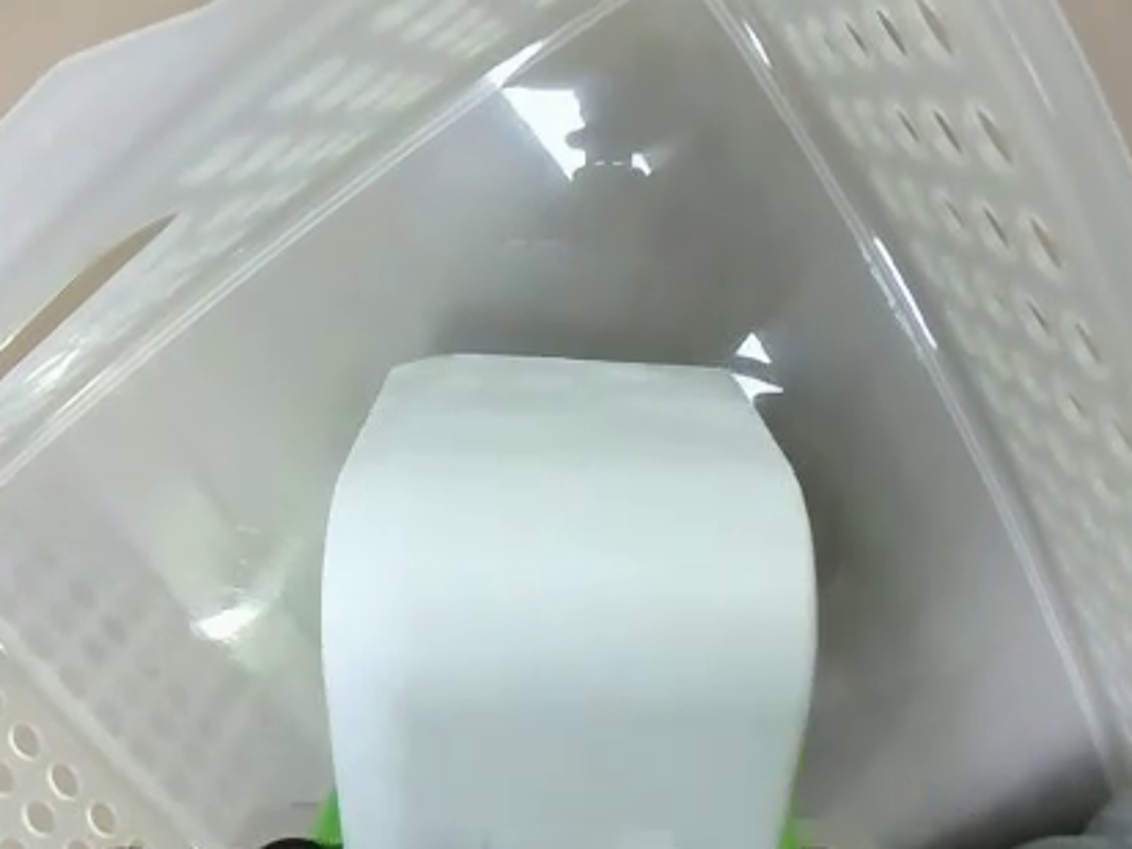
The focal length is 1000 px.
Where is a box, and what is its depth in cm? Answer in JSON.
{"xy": [567, 625], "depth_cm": 8.2}
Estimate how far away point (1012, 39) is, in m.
0.07
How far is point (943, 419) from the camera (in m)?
0.16
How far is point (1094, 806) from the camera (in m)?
0.18
